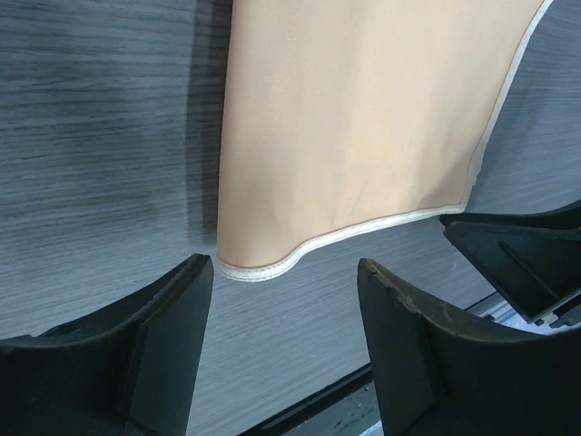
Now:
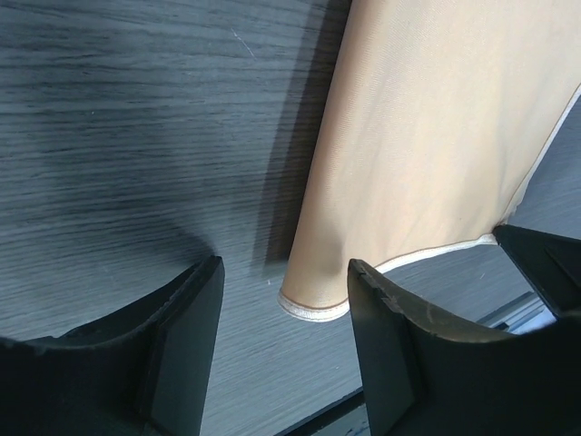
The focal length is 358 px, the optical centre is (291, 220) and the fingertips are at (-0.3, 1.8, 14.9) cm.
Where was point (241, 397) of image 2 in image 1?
[220, 382]
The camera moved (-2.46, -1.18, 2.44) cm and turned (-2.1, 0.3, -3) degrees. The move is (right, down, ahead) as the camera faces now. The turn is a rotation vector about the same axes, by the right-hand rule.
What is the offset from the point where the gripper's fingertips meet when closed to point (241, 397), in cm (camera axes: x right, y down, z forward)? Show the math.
In image 1: (220, 382)
Lens distortion: small
Without the rotation = (220, 382) rotated by (2.1, -0.3, 3) degrees = (211, 363)
Shift in y = 363 − 397 = -34 px
Pixels from centre = 363 − 220 = 143 px
Depth = (focal length × move down − pixels from centre × move ahead) ÷ shift = (358 × (-1.18) − 143 × 2.44) ÷ (-34) = (-422.44 − 348.92) ÷ (-34) = -771.36 ÷ (-34) = 22.7 cm
Right of the camera ≈ -3.2 cm
Down from the camera ≈ 11.4 cm
Offset = (right, down, depth) − fingertips = (-3.2, 11.4, 22.7) − (-0.3, 1.8, 14.9) = (-2.9, 9.6, 7.8) cm
Between the fingers? no
